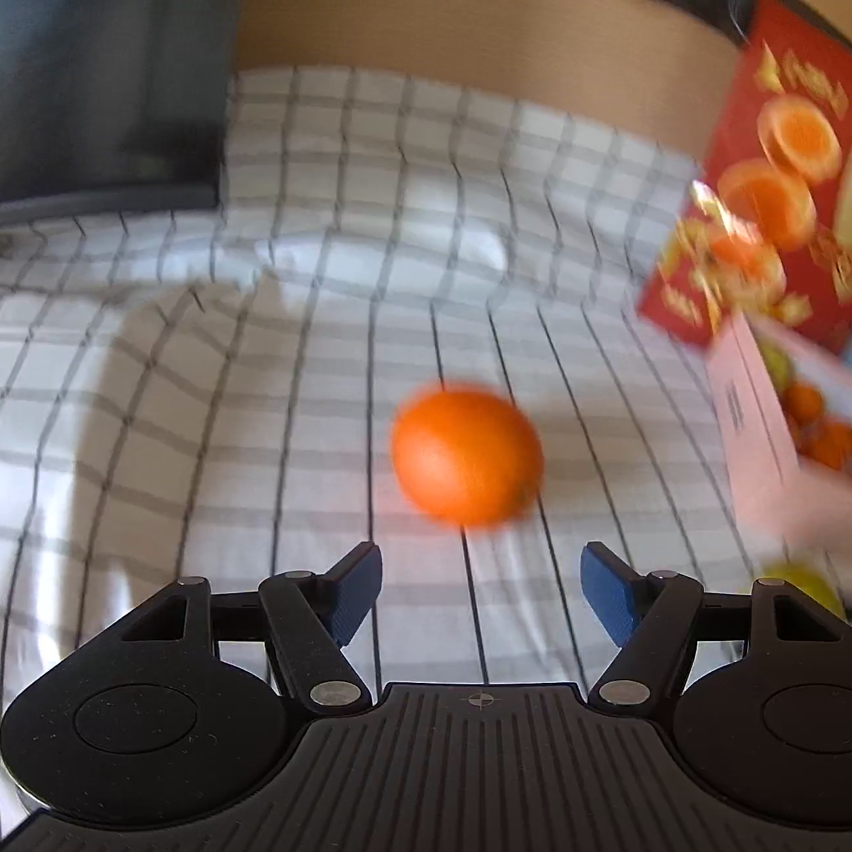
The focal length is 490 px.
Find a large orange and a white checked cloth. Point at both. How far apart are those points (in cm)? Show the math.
Large orange: at (464, 451), depth ≈ 20.7 cm
White checked cloth: at (177, 394), depth ≈ 24.0 cm
Offset in the image plane ≈ 16.7 cm
Depth offset = 24.0 − 20.7 = 3.3 cm
Distance = √(offset in the image plane² + depth offset²) = √(16.7² + 3.3²) = 17.0 cm
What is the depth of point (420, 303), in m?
0.362
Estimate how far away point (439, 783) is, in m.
0.044
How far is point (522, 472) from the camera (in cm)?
21.5
